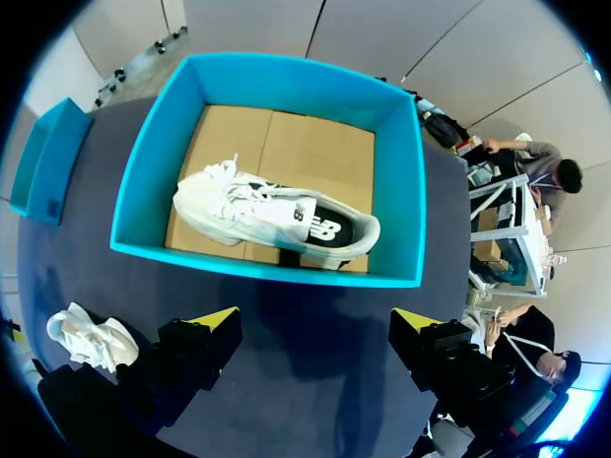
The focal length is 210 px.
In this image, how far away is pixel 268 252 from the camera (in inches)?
12.75

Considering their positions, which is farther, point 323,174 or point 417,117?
point 323,174

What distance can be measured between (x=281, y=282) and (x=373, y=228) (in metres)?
0.175

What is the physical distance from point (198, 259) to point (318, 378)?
0.306m

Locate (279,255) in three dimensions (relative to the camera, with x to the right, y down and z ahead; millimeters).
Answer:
(-42, 42, 327)

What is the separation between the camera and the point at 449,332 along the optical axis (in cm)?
6.5

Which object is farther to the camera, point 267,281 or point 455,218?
point 455,218

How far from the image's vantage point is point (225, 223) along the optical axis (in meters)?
0.240

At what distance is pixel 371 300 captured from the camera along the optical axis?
0.347m

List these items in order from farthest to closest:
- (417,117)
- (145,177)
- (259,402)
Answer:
1. (259,402)
2. (417,117)
3. (145,177)

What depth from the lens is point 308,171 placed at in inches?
13.86

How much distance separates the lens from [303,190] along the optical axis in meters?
0.241

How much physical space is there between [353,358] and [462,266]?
34.5 cm

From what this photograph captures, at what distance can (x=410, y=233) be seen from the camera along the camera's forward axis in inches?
9.70

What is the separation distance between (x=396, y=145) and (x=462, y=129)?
6.532 feet

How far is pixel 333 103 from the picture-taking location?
1.054 feet

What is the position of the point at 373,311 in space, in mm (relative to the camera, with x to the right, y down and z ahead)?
(125, 152, 346)

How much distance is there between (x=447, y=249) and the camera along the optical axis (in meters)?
0.396

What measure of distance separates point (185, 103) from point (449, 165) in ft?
1.982

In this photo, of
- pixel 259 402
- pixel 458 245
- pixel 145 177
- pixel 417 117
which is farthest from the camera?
pixel 458 245

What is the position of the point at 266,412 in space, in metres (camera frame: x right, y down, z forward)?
(-0.083, 0.357, 0.283)

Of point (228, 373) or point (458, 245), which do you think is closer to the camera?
point (228, 373)

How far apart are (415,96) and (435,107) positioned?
23.0 centimetres
